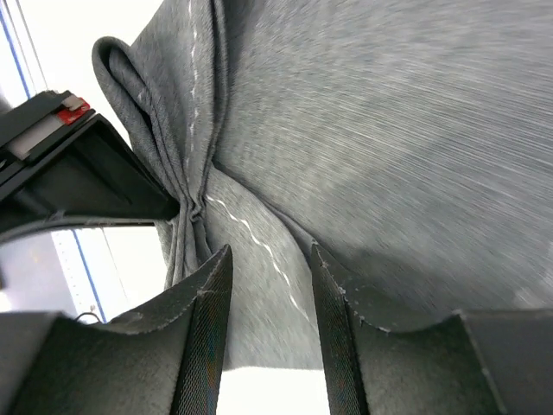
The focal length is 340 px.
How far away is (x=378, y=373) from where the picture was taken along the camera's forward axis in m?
0.064

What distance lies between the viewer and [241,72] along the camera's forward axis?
19.8 centimetres

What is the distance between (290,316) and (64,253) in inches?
13.15

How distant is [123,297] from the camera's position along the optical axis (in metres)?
0.341

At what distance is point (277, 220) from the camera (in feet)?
0.640

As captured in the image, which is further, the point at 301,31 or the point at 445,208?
the point at 301,31

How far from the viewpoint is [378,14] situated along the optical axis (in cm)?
14.6

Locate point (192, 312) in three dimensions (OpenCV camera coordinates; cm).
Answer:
(-2.1, 2.6, 8.4)

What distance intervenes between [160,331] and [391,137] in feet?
0.427

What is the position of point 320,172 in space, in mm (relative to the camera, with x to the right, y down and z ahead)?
(25, -19, 180)

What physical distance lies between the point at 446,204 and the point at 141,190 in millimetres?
179

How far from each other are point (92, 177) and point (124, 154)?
0.026 metres

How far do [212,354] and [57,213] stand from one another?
5.17 inches

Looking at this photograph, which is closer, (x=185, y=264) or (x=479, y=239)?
(x=479, y=239)

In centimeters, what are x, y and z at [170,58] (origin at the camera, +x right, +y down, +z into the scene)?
(-6.9, -10.0, 22.4)

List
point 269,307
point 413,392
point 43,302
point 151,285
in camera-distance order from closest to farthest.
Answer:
point 413,392 < point 269,307 < point 151,285 < point 43,302

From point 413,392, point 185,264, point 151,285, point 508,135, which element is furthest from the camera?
point 151,285

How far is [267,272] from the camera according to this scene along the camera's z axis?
8.12 inches

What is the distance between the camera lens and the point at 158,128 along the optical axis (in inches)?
9.25

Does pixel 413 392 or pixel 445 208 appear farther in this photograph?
pixel 445 208

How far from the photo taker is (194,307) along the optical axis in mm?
87

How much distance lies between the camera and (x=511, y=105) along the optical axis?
12.4 centimetres
